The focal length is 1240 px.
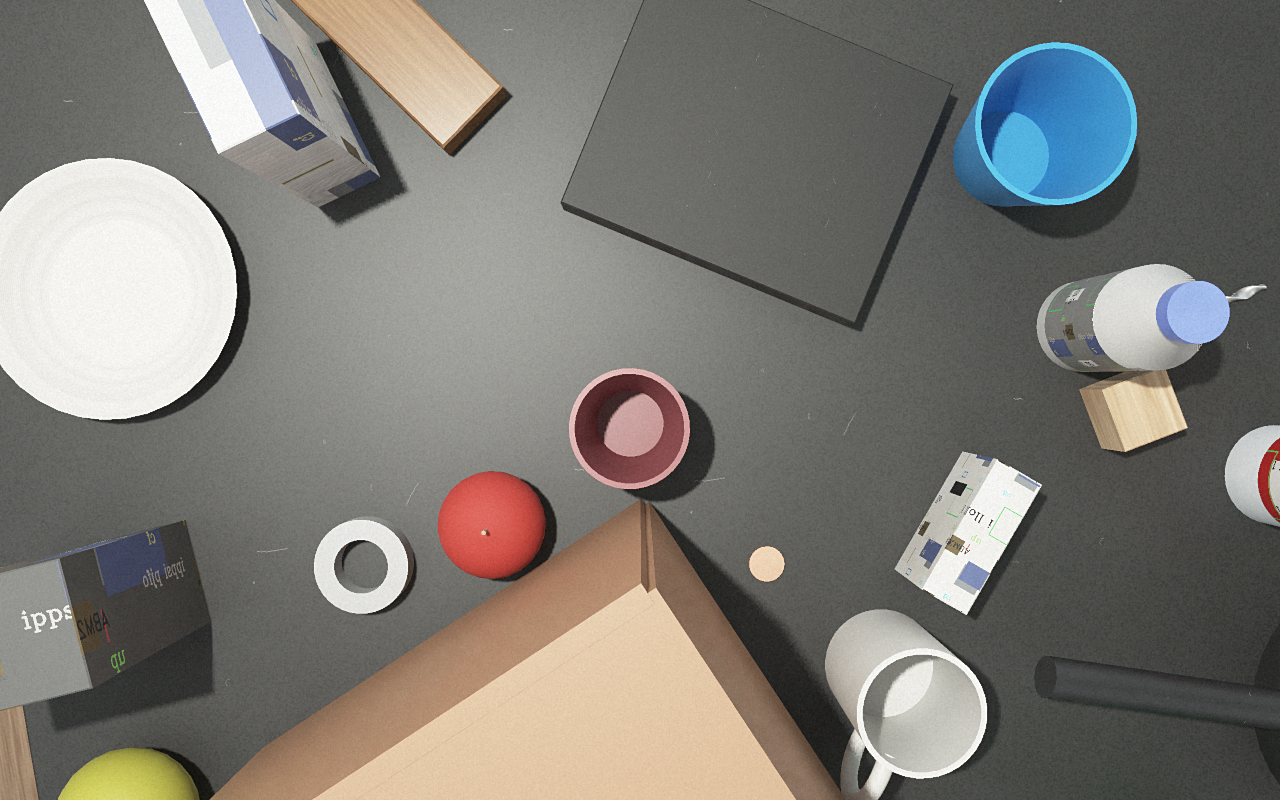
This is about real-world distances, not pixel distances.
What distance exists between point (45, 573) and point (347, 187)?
0.907 feet

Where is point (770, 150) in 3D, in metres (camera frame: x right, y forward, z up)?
(0.075, 0.713, 0.144)

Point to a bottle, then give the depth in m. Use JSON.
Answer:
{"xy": [1131, 320], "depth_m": 0.623}

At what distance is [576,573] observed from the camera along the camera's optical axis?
1.932 feet

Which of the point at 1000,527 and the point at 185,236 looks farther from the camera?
the point at 185,236

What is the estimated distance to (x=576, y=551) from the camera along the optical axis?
68.9 centimetres

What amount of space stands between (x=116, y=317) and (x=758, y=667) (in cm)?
44.0

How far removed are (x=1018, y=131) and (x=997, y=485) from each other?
0.724 feet

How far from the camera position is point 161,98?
0.746 meters

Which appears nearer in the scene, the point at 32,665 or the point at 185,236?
the point at 32,665

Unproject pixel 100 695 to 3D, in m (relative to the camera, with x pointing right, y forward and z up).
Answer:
(-0.328, 0.751, -0.179)

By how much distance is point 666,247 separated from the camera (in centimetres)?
72.1

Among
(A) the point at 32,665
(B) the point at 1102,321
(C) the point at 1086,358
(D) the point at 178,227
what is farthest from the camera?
(D) the point at 178,227

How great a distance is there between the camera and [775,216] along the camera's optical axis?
2.340 feet

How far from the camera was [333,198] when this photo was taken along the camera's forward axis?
74.2 cm

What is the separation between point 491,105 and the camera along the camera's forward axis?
0.733 meters

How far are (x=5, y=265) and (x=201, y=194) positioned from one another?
0.393ft

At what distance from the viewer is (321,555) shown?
73.1 cm
